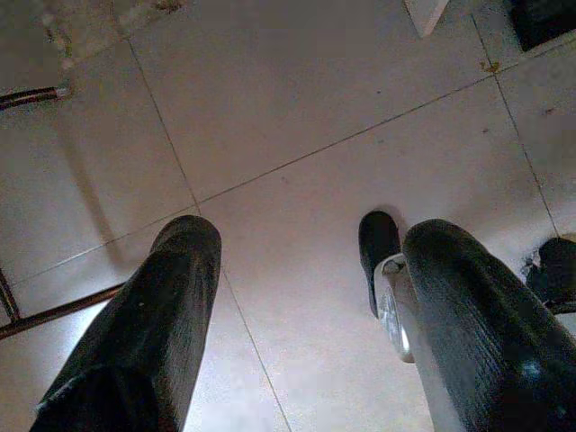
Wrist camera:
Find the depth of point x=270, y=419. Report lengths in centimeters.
71.8
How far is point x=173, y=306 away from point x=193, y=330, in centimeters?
1.4
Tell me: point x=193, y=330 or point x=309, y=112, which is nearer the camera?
point x=193, y=330
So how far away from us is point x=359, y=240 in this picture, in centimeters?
65.7
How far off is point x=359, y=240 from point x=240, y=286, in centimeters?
24.7
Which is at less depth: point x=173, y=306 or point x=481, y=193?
point x=173, y=306
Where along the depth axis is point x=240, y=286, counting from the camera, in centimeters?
71.0
